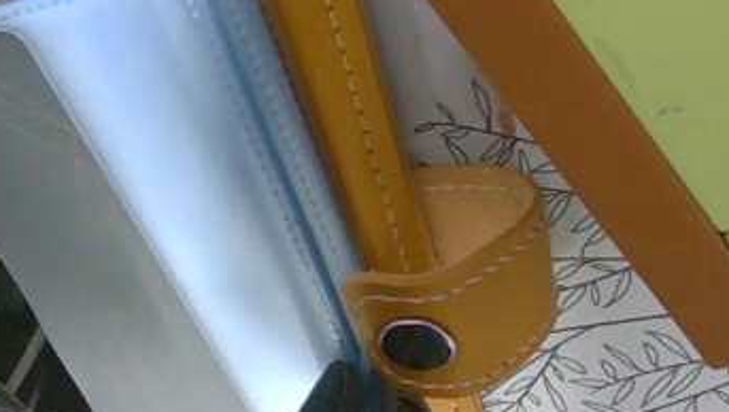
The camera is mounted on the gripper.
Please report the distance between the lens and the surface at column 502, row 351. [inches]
about 4.9 in
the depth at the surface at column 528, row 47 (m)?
about 0.089 m
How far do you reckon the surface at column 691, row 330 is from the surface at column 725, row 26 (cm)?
about 3.5 cm
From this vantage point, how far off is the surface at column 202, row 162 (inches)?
about 5.1 in
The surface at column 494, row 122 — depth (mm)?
about 129 mm
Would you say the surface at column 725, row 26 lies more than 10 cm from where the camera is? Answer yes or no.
no
